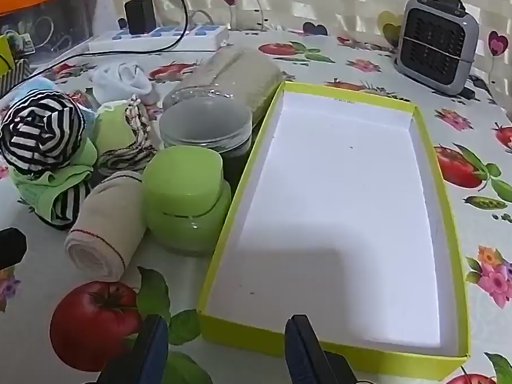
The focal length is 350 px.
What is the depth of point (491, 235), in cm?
23.5
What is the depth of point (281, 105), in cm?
34.8
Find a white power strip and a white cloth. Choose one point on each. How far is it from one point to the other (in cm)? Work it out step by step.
White power strip: at (207, 36), depth ≈ 50.3 cm
White cloth: at (106, 233), depth ≈ 20.6 cm
Gap in the image plane ≈ 32.7 cm
Depth gap = 50.3 − 20.6 = 29.7 cm
Total distance = √(gap in the image plane² + depth gap²) = √(32.7² + 29.7²) = 44.2 cm
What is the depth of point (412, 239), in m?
0.24
